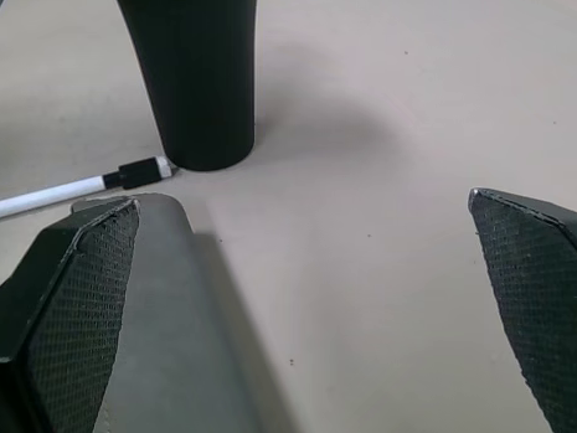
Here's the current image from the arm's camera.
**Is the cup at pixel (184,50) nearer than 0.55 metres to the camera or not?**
Yes

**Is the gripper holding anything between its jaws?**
No, the jaws are open and nothing is held between them.

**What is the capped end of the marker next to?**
It is next to the base of the black, cup-like object.

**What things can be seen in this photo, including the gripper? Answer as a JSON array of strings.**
["black tapered cup-like object", "white marker with black cap", "grey object with rounded corners", "pale tabletop", "two black textured gripper jaws"]

